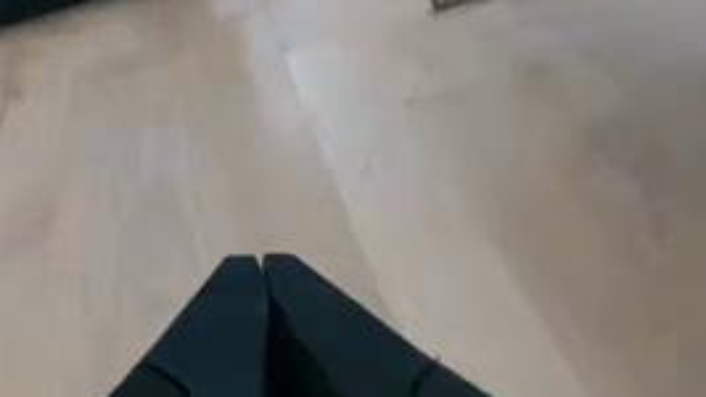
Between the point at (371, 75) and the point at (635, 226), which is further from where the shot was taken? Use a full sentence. Comparing how far the point at (635, 226) and the point at (371, 75) are from the camera, the farther is the point at (371, 75).
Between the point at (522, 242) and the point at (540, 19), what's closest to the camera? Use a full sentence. Depth-wise, of the point at (522, 242) and the point at (540, 19), the nearer is the point at (522, 242).
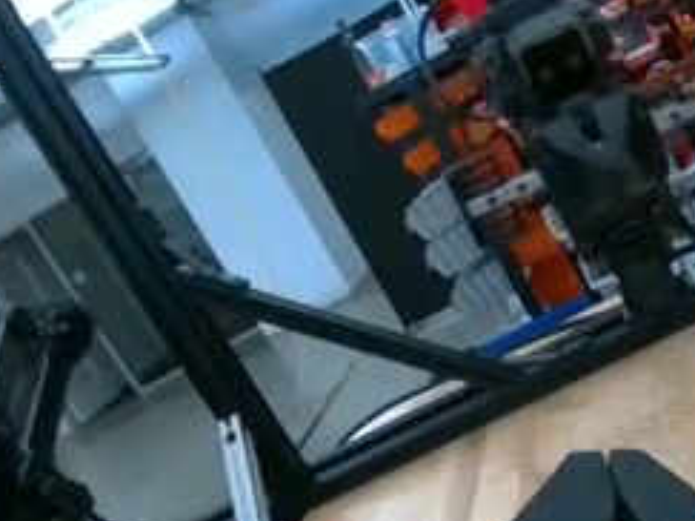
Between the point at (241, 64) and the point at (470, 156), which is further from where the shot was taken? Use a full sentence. Comparing how far the point at (470, 156) and the point at (241, 64) are from the camera, the farther is the point at (241, 64).
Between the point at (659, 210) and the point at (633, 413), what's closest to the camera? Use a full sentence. Depth-wise, of the point at (659, 210) and the point at (633, 413), the nearer is the point at (633, 413).
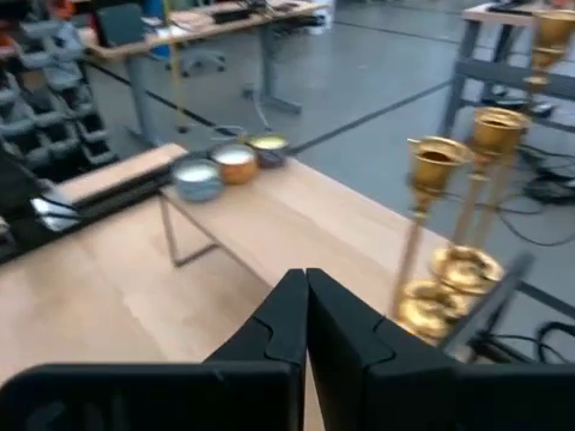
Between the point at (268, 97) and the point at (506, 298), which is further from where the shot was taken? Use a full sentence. Comparing how far the point at (506, 298) and the point at (268, 97) are from the camera, the farther is the point at (268, 97).
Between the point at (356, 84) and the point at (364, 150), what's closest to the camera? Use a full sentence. Depth-wise, of the point at (356, 84) and the point at (364, 150), the nearer is the point at (364, 150).
